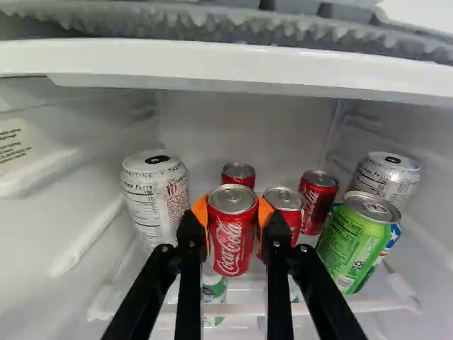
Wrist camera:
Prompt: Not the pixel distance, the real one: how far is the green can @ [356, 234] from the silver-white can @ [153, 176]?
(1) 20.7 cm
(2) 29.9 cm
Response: 1

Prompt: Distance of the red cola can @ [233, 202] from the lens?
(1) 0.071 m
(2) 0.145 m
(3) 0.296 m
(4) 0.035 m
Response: 2

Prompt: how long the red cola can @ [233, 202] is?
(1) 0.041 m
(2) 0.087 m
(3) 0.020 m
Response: 2

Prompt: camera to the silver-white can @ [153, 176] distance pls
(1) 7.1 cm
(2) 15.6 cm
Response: 2

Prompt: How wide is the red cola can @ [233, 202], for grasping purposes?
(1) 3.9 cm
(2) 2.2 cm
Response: 1

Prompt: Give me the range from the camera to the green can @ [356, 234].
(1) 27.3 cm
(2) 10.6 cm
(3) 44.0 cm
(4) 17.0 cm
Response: 4

